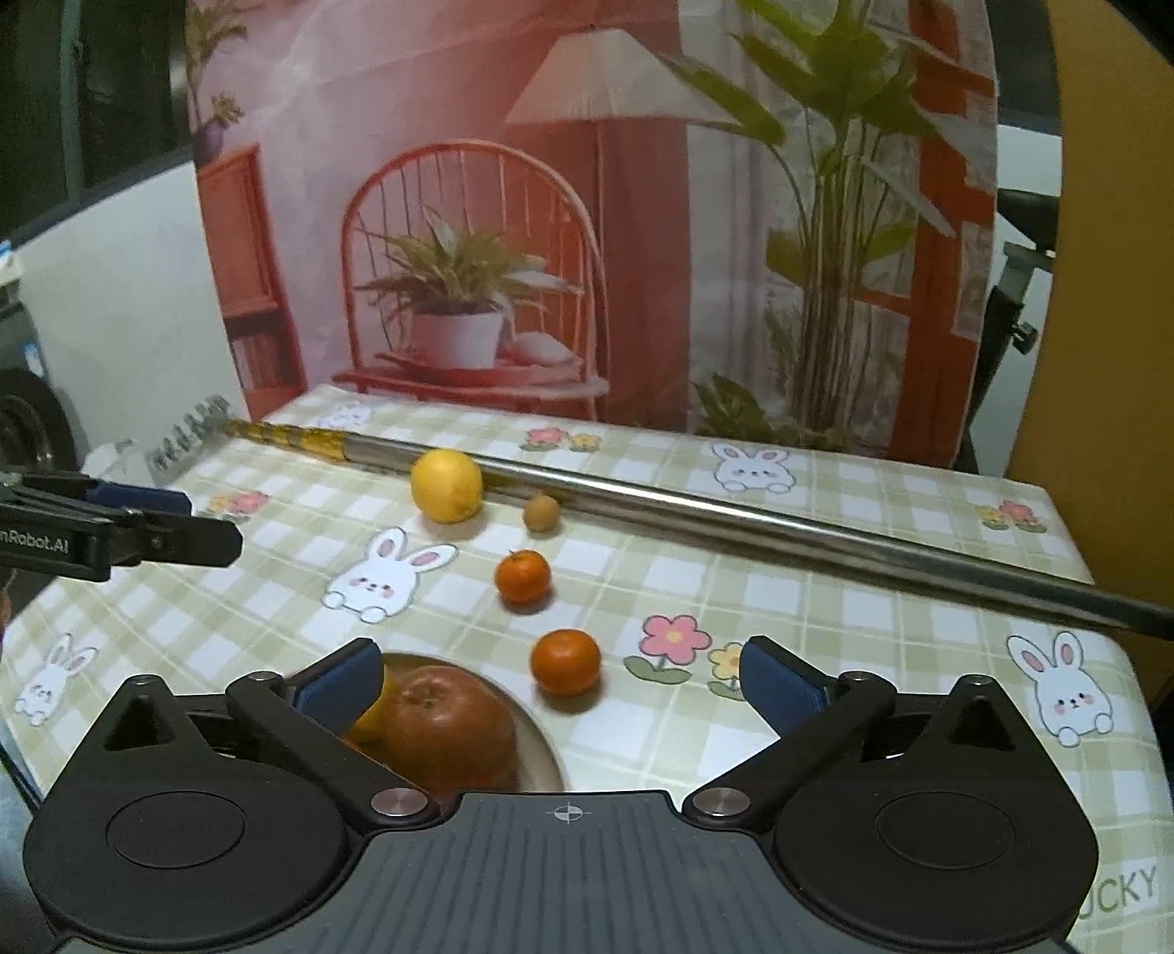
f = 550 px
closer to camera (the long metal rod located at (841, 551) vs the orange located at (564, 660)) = The orange.
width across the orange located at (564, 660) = 36mm.
